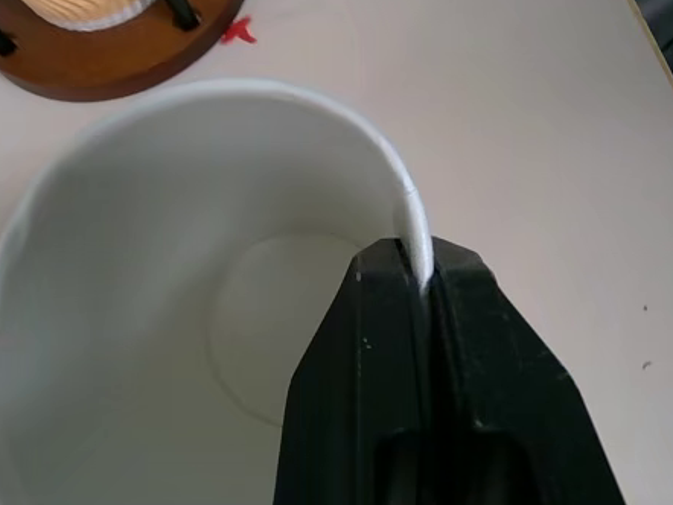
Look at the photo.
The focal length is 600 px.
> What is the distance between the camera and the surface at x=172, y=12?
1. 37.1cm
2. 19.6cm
2
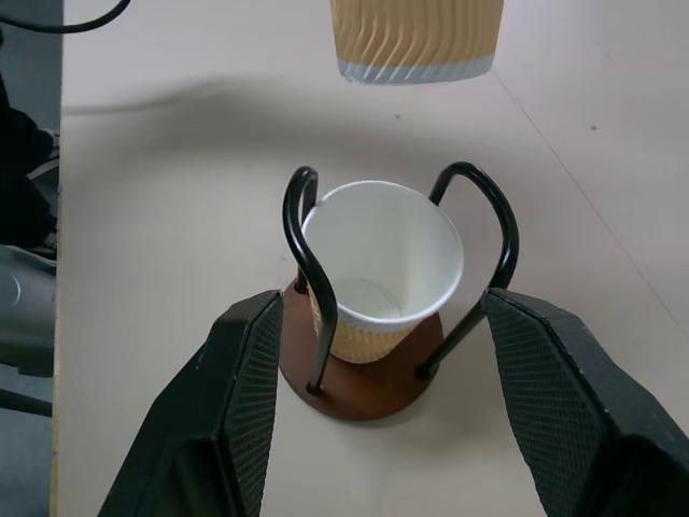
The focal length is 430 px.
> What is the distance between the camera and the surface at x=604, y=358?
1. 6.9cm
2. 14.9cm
1
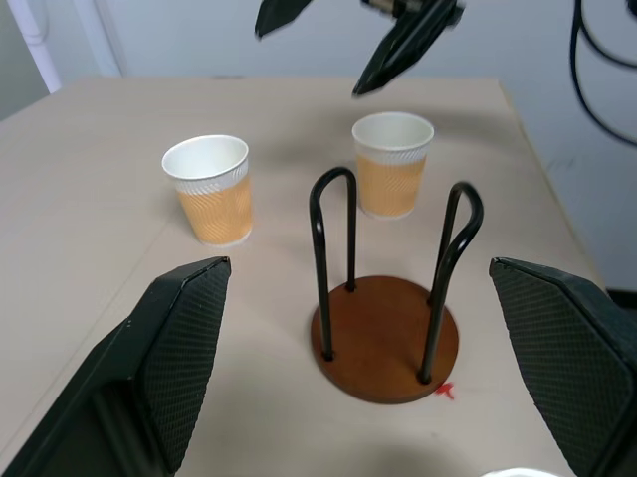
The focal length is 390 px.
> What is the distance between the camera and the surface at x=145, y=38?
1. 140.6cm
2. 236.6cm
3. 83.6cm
3
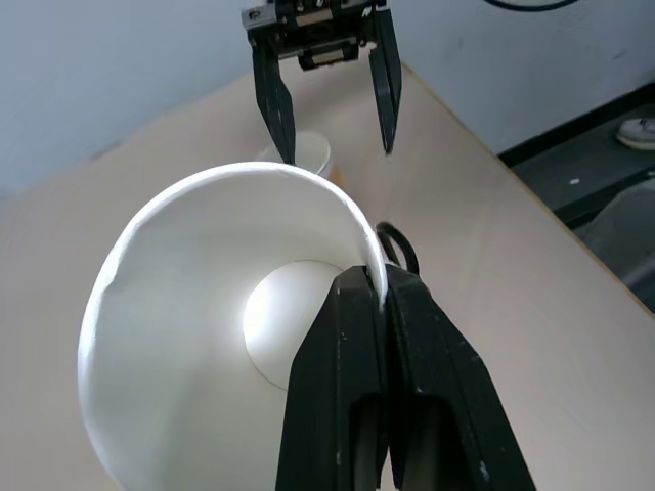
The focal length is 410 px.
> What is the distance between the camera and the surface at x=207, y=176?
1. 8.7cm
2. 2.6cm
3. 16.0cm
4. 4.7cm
1
